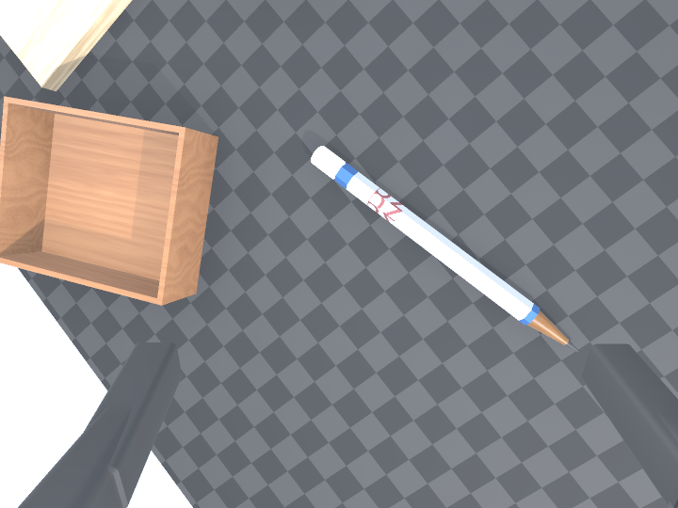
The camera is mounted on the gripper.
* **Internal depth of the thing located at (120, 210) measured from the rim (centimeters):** 2.8 centimetres
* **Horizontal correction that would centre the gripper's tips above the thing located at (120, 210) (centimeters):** 16.4 centimetres
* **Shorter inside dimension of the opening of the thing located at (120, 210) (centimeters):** 7.7 centimetres
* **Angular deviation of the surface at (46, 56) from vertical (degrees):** 90 degrees
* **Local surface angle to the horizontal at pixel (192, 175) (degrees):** 90 degrees
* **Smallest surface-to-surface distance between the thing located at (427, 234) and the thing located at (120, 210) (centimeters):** 5.2 centimetres
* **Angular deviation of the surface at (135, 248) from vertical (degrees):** 90 degrees
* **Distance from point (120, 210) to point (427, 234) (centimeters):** 16.3 centimetres
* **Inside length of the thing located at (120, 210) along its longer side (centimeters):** 9.4 centimetres
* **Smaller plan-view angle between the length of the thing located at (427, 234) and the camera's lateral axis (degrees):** 37 degrees
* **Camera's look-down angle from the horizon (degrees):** 75 degrees
